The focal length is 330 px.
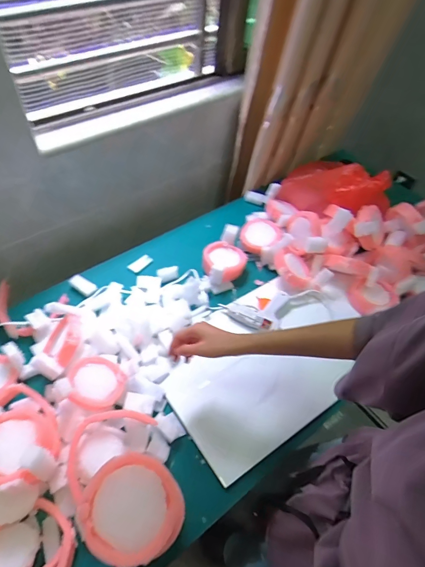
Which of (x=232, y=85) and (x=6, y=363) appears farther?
(x=232, y=85)

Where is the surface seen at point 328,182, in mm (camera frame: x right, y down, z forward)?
(290, -250, 894)

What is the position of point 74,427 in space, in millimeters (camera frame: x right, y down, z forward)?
(-230, 240, 516)

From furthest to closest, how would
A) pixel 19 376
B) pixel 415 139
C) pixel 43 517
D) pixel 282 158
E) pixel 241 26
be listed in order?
1. pixel 415 139
2. pixel 282 158
3. pixel 241 26
4. pixel 19 376
5. pixel 43 517

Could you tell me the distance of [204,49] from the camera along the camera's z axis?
3.043 ft

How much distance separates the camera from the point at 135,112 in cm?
84.0

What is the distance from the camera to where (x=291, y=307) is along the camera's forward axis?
0.794 meters

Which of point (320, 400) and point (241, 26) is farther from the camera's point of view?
point (241, 26)

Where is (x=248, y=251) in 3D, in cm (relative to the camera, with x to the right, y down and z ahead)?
(8.9, -7.6, 87.3)

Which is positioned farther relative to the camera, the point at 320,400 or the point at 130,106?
the point at 130,106

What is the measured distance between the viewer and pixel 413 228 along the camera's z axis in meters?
0.782

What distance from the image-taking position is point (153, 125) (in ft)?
2.755

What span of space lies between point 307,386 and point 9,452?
52.4 centimetres

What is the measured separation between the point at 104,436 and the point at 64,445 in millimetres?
68

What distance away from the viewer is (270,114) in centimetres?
88.0

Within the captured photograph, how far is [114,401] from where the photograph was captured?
0.566m

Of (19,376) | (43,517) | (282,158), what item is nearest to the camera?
(43,517)

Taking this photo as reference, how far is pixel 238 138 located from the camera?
97.7cm

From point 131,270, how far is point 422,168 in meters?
1.424

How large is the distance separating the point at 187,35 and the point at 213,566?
4.986 ft

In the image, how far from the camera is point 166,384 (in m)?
0.629

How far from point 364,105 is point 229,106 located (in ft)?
1.775

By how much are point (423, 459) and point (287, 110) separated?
864mm
